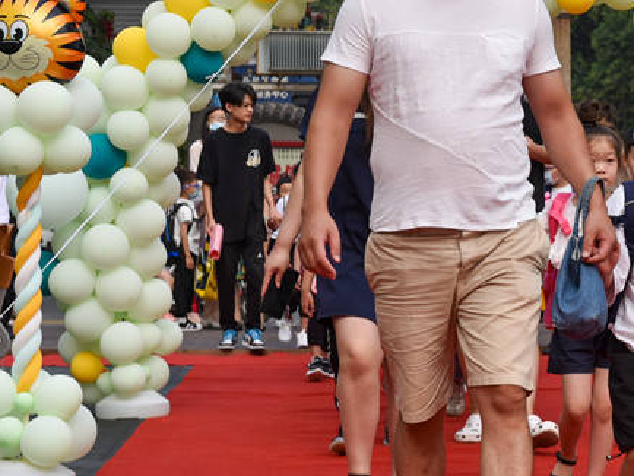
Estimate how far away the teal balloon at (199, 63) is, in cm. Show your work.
Opposite edges: (218, 51), (193, 82)
Physical size ≈ 23.0 cm
Size in pixels = √((218 − 193)² + (82 − 51)²) = 40 px
Focal length ≈ 1490 px
Distance = focal length × physical size ÷ size in pixels = 1490 × 23.0 ÷ 40 = 856.8 cm
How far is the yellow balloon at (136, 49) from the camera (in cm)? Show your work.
Opposite edges: (141, 27), (141, 71)
Physical size ≈ 26.2 cm
Size in pixels = 71 − 27 = 44 px
Distance = focal length × physical size ÷ size in pixels = 1490 × 26.2 ÷ 44 = 887.2 cm
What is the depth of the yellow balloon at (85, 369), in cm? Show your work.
Opposite edges: (69, 368), (105, 368)
Physical size ≈ 21.0 cm
Size in pixels = 105 − 69 = 36 px
Distance = focal length × physical size ÷ size in pixels = 1490 × 21.0 ÷ 36 = 869.2 cm
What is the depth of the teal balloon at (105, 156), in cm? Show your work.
Opposite edges: (100, 132), (100, 180)
Physical size ≈ 27.7 cm
Size in pixels = 180 − 132 = 48 px
Distance = focal length × physical size ÷ size in pixels = 1490 × 27.7 ÷ 48 = 859.9 cm
